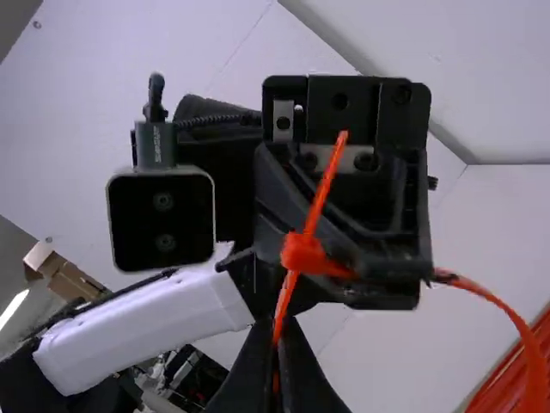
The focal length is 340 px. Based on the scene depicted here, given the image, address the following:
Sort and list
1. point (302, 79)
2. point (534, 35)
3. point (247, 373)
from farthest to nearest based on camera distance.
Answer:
point (534, 35) → point (302, 79) → point (247, 373)

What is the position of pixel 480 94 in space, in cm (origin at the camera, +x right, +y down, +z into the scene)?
(37.3, -21.2, 60.8)

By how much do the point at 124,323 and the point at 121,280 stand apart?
616 millimetres

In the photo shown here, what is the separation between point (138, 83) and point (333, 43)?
453 mm

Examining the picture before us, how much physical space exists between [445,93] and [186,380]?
1786 mm

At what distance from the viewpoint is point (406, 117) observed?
0.131 metres

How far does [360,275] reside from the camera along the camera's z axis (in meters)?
0.072

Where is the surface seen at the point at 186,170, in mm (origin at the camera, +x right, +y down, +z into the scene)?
(-37, -16, 138)

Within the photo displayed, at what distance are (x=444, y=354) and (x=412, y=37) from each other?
547mm

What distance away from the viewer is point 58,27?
0.723 metres

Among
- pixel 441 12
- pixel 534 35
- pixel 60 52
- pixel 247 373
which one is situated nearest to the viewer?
pixel 247 373

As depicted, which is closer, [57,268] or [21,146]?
[21,146]

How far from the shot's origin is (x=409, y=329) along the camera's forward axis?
632mm

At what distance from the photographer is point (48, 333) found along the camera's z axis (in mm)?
272

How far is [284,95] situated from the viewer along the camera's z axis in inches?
5.66

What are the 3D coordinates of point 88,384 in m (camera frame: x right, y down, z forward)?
(-0.152, 0.140, 0.269)

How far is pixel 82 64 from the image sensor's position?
0.736 meters

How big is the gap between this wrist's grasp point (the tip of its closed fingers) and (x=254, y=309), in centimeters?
14.8

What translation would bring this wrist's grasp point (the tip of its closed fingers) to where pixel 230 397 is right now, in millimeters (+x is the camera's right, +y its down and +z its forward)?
(-8, -3, -39)

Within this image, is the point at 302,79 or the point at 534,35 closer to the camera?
the point at 302,79

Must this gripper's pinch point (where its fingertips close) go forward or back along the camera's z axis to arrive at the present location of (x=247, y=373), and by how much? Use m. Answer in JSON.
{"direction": "back", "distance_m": 0.032}

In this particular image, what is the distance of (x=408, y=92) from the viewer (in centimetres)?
12.9

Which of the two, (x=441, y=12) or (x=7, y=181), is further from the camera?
(x=7, y=181)

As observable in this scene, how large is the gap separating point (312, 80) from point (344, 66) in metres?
0.714

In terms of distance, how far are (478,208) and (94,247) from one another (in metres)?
0.858

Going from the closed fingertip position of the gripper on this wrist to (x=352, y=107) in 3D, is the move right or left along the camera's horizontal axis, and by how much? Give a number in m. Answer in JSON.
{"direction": "right", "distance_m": 0.031}

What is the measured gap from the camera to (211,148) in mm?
151
